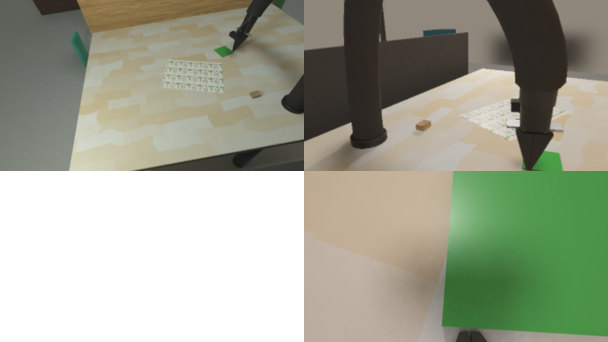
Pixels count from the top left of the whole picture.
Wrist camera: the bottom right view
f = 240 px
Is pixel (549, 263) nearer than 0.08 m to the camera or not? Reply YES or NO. NO
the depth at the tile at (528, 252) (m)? 0.11 m
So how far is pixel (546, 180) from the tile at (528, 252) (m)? 0.03 m
